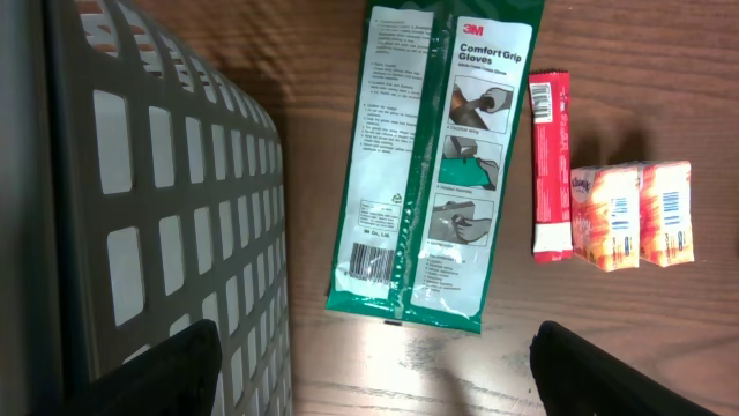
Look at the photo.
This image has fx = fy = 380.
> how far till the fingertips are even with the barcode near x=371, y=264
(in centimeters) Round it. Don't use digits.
twenty centimetres
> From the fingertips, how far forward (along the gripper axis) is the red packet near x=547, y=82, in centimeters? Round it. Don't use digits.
twenty-five centimetres
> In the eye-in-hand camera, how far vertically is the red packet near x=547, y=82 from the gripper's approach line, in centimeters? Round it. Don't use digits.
up three centimetres
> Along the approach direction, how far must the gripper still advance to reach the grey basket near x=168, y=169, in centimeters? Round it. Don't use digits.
five centimetres
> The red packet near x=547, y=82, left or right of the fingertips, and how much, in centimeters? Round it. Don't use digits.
right fourteen centimetres
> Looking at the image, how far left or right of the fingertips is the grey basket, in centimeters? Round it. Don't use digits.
left seven centimetres
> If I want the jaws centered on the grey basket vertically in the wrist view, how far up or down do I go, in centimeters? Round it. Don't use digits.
up three centimetres
